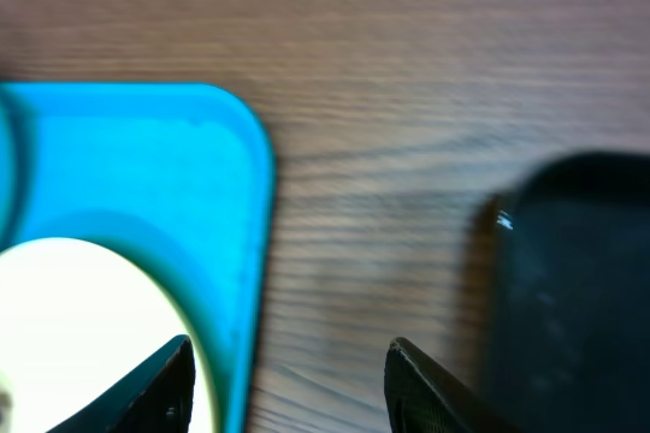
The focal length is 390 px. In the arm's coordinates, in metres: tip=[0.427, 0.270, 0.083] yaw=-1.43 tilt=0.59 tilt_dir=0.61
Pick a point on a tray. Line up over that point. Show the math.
Tray: pixel (578, 377)
Where the gripper would land: (344, 306)
Error right in the image ≈ 0.091 m
Error up in the image ≈ -0.022 m
Image right, in the arm's axes = (cos(yaw), sin(yaw)) = (cos(-1.43), sin(-1.43)) = (0.140, -0.990)
Image up, in the arm's axes = (-sin(yaw), cos(yaw)) = (0.990, 0.140)
Move = error right × image right + error up × image up = 0.091 × (0.140, -0.990) + (-0.022) × (0.990, 0.140) = (-0.009, -0.093) m
Target = tip + move = (0.427, 0.270) + (-0.009, -0.093) = (0.418, 0.177) m
Length of the move = √((-0.009)² + (-0.093)²) = 0.093 m
Lined up already (within 0.02 m)? 0.093 ≥ 0.02, so no
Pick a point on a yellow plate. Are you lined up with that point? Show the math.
Yellow plate: pixel (63, 316)
Where the gripper would land: (344, 306)
Error right in the image ≈ -0.156 m
Error up in the image ≈ -0.013 m
Image right, in the arm's axes = (cos(yaw), sin(yaw)) = (cos(-1.43), sin(-1.43)) = (0.140, -0.990)
Image up, in the arm's axes = (-sin(yaw), cos(yaw)) = (0.990, 0.140)
Move = error right × image right + error up × image up = -0.156 × (0.140, -0.990) + (-0.013) × (0.990, 0.140) = (-0.035, 0.153) m
Target = tip + move = (0.427, 0.270) + (-0.035, 0.153) = (0.392, 0.423) m
Length of the move = √((-0.035)² + 0.153²) = 0.157 m
Lined up (within 0.02 m)? 0.157 ≥ 0.02, so no
